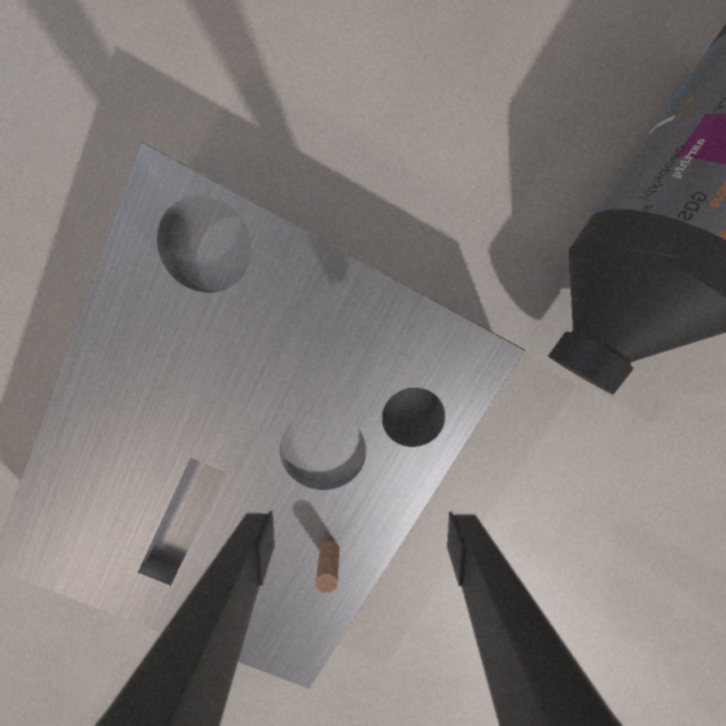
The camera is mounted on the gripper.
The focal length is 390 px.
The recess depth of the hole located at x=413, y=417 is 2.9 centimeters.
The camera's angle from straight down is 14°.
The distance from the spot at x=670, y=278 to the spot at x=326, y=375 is 12.7 centimeters.
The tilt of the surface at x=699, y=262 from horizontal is 19°.
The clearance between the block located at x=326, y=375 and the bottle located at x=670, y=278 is 1.5 centimeters.
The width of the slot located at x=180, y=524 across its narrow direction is 1.7 centimeters.
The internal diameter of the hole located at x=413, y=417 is 2.7 centimeters.
